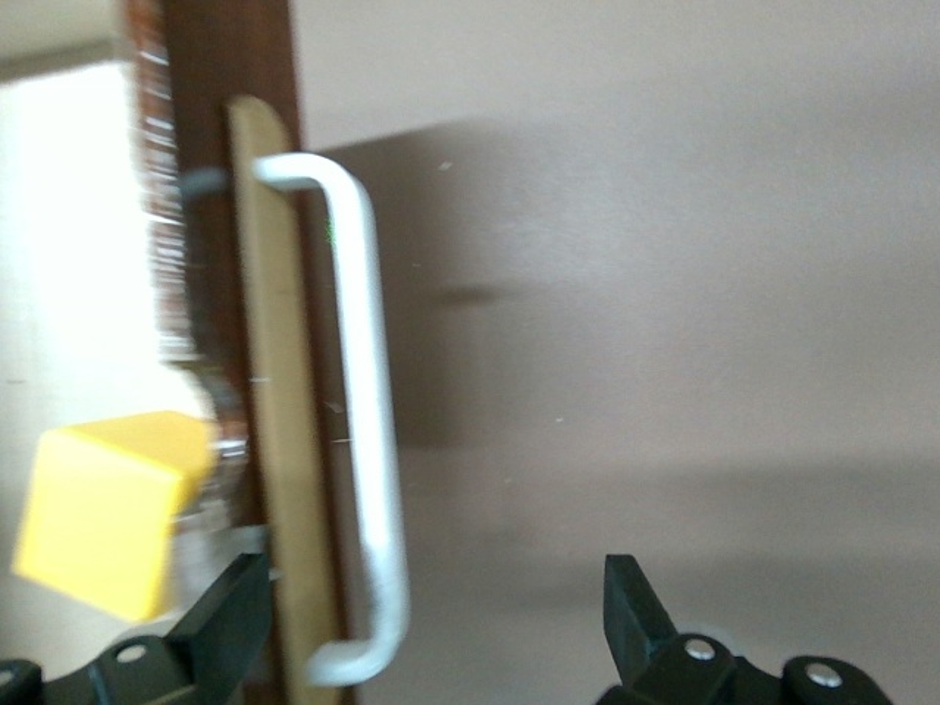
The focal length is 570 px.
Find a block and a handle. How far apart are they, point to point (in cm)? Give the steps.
Block: at (109, 505), depth ≈ 17.2 cm
Handle: at (359, 410), depth ≈ 17.6 cm
Difference in the image plane ≈ 8.1 cm
Depth difference = 17.6 - 17.2 = 0.4 cm
Total distance = √(difference in the image plane² + depth difference²) = √(8.1² + 0.4²) = 8.1 cm
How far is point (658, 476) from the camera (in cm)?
29.1
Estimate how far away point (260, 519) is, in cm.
16.9
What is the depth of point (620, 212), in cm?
29.0
